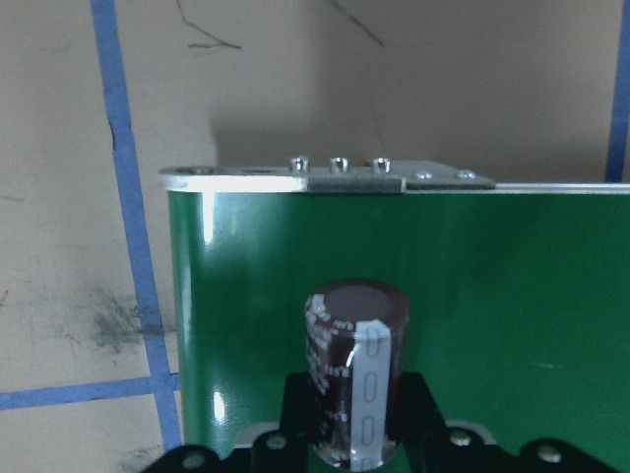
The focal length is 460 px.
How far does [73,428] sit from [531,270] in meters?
0.234

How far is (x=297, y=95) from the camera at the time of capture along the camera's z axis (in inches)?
8.20

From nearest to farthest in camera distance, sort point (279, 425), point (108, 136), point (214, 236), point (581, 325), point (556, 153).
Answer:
point (279, 425) < point (214, 236) < point (581, 325) < point (108, 136) < point (556, 153)

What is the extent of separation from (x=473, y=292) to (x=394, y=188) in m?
0.050

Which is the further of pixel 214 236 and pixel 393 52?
pixel 393 52

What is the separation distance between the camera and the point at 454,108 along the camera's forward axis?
0.216m

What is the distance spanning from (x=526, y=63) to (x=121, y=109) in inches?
7.40

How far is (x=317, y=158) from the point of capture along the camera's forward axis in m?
0.215

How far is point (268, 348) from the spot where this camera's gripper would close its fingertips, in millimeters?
35

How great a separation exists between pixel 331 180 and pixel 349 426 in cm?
7.6

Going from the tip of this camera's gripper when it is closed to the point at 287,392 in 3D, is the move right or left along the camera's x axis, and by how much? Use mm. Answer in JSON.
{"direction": "left", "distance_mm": 22}

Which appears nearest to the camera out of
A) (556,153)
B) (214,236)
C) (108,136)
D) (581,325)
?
(214,236)

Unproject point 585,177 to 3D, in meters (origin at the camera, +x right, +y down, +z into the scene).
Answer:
(0.135, -0.029, 0.230)

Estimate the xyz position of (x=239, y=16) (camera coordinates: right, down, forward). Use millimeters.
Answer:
(-35, -96, 198)

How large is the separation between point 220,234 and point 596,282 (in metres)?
0.139

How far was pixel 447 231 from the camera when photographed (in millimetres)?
159

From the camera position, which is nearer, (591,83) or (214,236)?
(214,236)

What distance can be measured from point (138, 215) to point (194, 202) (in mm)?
79

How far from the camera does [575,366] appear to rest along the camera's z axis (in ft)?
0.581

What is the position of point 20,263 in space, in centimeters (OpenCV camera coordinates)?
(-14.1, 1.3, 21.4)

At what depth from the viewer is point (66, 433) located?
0.237 metres

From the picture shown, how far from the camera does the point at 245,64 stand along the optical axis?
203mm

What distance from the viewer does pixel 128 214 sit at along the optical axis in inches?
8.40

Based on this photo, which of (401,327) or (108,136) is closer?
(401,327)

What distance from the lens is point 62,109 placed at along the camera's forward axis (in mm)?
200

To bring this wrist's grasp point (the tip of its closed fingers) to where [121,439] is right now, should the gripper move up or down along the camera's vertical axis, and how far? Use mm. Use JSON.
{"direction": "down", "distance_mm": 49}

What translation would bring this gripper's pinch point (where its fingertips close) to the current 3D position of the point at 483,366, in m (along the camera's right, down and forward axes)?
(0.051, -0.009, 0.012)
